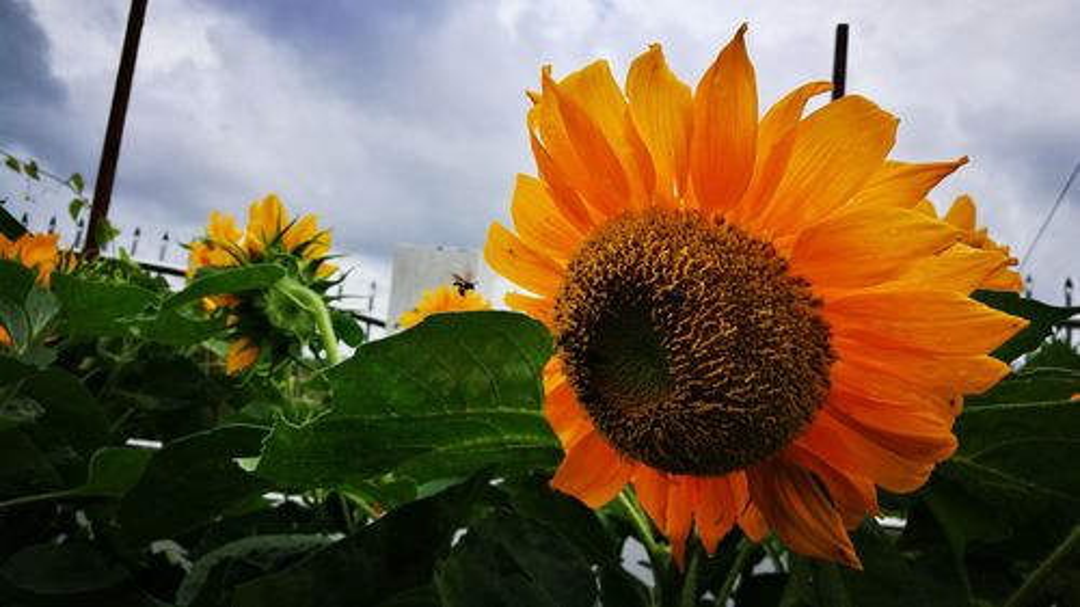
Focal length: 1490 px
Tell me how far into the scene the orange petal located at x=921, y=320 sits, measured from the camera. Give it in centimeters. Just the number. Answer: 51.5
Report the depth value at the sunflower center disc located at x=690, y=342. Give it in centimeters. Just the number. Answer: 52.7
Report the point-to-point distance between the sunflower center disc located at x=690, y=342 and the green leaf located at x=426, y=407. Give it in centimeters. Just the number. Answer: 10.2
Depth to the sunflower located at x=744, y=303, please. Give it in centimeters. Just the number. Answer: 53.2
